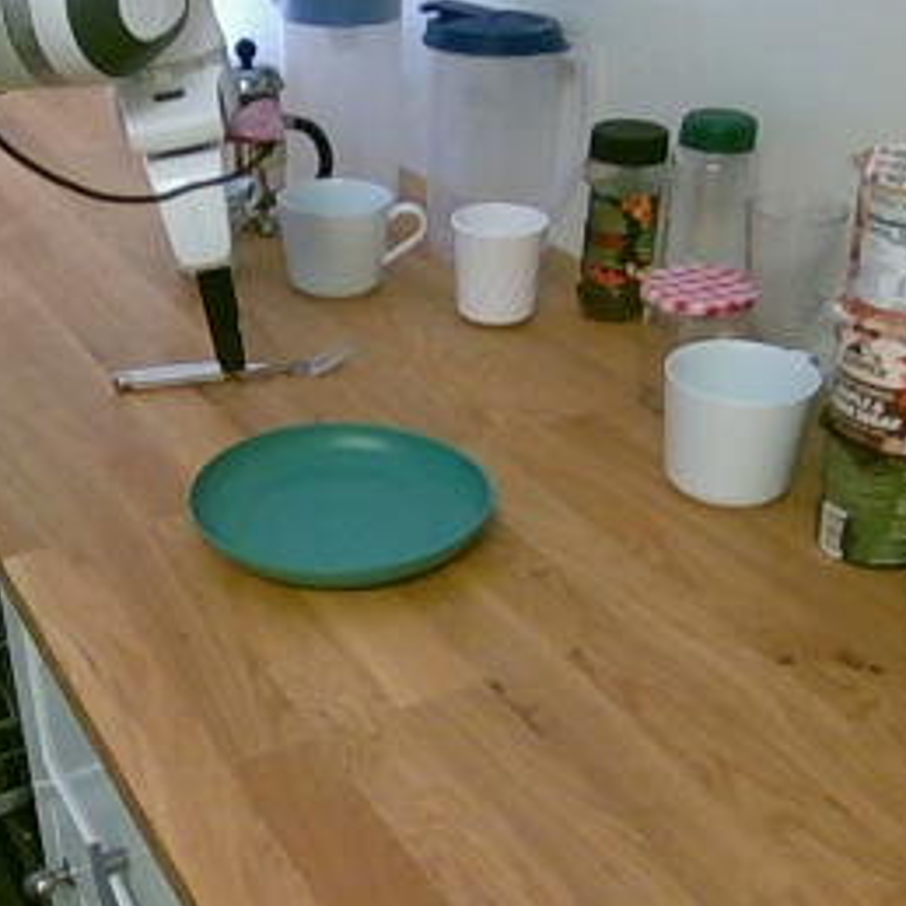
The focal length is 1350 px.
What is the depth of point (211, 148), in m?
0.890
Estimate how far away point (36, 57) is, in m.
0.815
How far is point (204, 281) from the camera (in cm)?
95.6
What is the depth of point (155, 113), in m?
0.883
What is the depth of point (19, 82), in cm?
84.3
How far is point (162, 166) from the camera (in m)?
0.886
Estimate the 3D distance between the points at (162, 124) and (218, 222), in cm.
7.1
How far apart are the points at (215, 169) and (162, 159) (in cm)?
3.7
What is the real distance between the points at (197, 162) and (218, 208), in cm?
3.2
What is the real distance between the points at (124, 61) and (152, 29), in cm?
2.8
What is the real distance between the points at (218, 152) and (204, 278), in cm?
9.6
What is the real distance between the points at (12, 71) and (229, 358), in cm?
25.5
